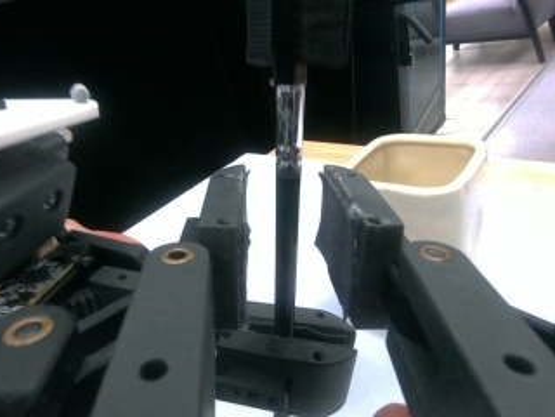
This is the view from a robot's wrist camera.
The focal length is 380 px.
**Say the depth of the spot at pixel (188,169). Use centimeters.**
Approximately 114.5 cm

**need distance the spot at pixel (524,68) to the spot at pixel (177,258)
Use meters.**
Approximately 3.301 m

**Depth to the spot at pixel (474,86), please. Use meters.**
Approximately 2.640 m

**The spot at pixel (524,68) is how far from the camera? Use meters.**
Approximately 2.703 m

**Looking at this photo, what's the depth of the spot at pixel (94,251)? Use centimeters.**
Approximately 14.1 cm

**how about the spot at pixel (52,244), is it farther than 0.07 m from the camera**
Yes

